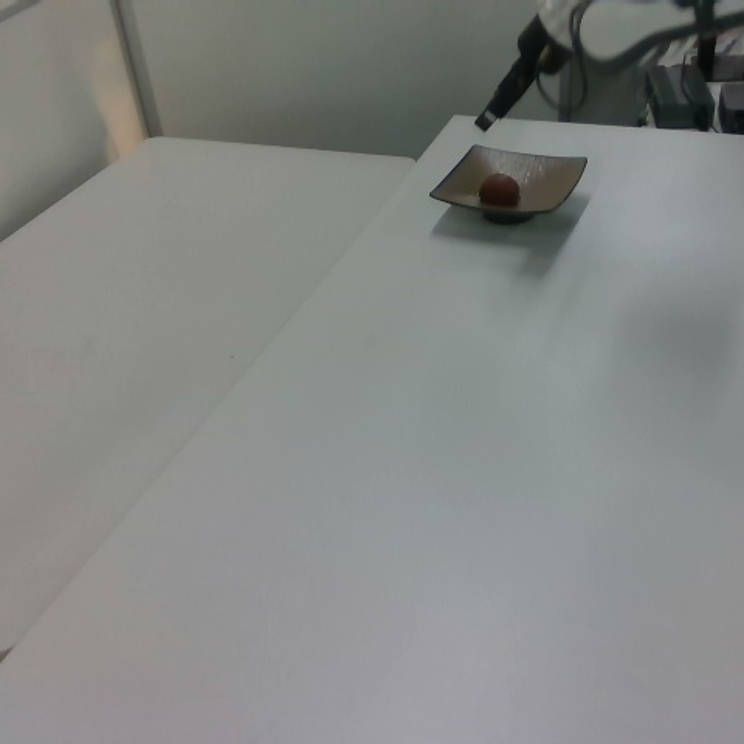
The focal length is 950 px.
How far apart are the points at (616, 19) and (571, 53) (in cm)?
18.6
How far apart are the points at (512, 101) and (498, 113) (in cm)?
2.7
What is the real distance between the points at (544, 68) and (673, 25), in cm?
25.0
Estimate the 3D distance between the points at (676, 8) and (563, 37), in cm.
20.8
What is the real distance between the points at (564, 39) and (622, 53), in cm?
15.8
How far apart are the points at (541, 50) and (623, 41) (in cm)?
19.4
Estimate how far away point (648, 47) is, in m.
1.07
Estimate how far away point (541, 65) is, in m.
1.27
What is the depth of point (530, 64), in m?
1.27
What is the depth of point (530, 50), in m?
1.26
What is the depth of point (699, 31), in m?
1.04
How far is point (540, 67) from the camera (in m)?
1.27
